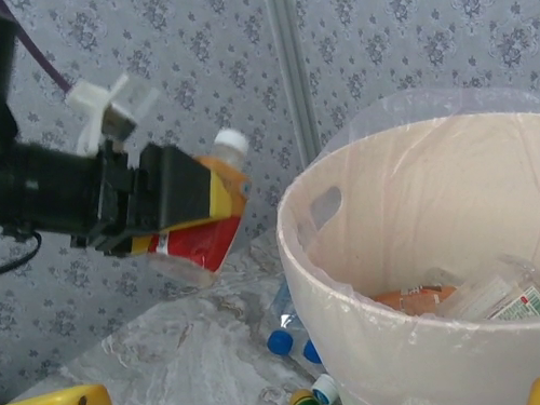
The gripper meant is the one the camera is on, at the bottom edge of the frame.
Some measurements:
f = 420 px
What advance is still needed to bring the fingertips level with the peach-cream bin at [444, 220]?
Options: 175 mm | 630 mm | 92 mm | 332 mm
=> 332 mm
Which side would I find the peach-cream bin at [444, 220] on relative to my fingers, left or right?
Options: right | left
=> right
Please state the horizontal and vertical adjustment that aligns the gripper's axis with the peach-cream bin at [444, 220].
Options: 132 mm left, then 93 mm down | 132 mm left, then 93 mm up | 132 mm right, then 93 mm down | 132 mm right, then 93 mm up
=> 132 mm right, then 93 mm down
